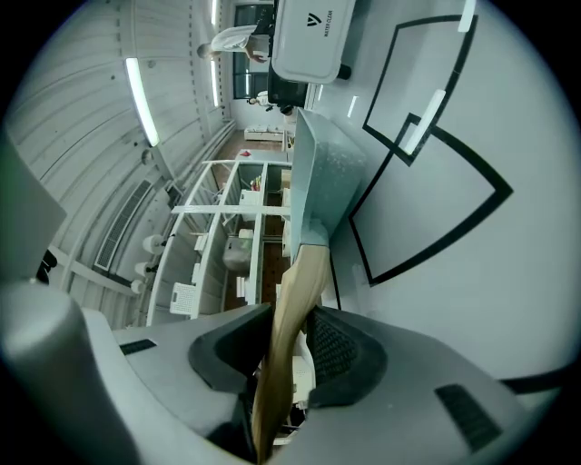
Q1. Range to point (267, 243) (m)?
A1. 1.84

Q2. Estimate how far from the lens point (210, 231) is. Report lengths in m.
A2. 1.15

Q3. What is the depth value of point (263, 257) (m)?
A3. 1.74

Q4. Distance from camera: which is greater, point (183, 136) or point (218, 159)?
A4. point (218, 159)

